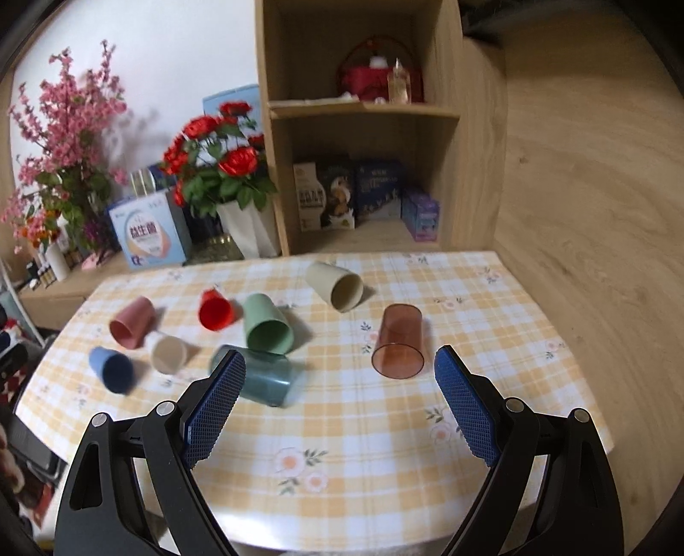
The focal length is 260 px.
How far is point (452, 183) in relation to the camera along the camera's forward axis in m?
0.553

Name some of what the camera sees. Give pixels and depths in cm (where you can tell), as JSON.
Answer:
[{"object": "beige cup", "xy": [336, 284]}, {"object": "brown translucent cup", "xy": [398, 341], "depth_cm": 30.5}, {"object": "red cup", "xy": [215, 309], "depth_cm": 43.4}, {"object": "teal translucent cup", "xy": [263, 378], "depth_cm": 27.8}, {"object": "checked tablecloth", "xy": [364, 432], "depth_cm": 27.3}, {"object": "green cup", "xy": [267, 323]}]

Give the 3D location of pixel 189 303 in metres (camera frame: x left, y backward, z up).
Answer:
(0.317, -0.501, -0.041)

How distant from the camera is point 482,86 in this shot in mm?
386

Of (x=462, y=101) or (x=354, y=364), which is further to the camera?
(x=462, y=101)

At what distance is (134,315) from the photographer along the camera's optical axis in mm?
393

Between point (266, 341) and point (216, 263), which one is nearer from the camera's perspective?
point (266, 341)

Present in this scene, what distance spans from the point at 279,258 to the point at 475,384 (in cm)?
57.9

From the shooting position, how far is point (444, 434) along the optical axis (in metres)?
0.257

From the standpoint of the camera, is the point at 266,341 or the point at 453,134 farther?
the point at 453,134

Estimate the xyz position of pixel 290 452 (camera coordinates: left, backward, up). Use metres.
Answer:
(0.054, -0.255, -0.192)

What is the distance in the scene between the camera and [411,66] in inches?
22.10

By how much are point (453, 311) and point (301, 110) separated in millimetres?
472

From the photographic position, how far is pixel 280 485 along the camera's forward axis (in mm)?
219

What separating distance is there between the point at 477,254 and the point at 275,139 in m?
0.545

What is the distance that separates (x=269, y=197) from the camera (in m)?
0.537

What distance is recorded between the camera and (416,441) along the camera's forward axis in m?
0.256

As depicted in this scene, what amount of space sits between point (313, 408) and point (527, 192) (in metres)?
0.563
